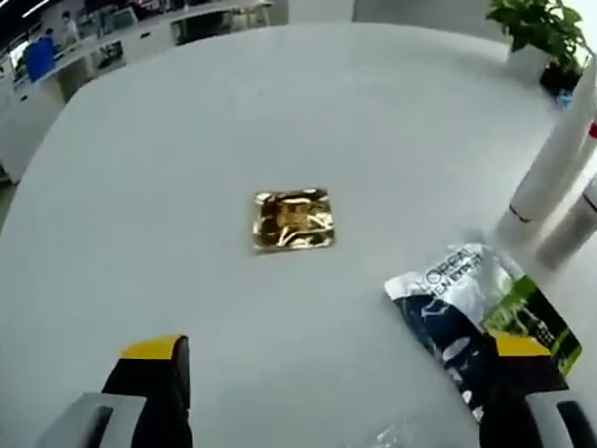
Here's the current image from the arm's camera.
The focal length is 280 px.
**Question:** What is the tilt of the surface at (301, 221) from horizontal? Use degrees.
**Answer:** 0°

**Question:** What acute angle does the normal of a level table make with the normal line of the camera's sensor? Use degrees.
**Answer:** 39°

